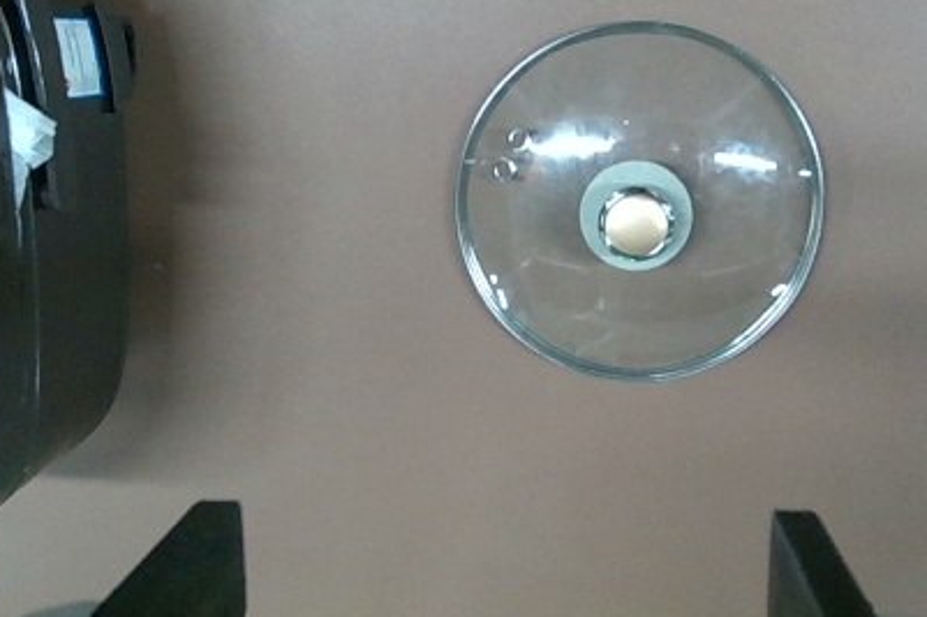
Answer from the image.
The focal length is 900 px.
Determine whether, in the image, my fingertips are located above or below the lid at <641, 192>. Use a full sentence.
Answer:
In the image, the fingertips are below the lid at <641, 192>.
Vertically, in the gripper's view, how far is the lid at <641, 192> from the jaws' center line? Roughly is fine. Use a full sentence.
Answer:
Looking through the wrist camera, the vertical separation between the gripper's forward line and the lid at <641, 192> is 4 cm up.
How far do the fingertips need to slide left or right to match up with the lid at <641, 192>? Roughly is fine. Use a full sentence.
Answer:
Compared with the fingertips, the lid at <641, 192> sits off to the side by 6 cm right.
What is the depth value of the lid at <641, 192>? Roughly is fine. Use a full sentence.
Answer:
The lid at <641, 192> has a depth from the camera of 55 cm.
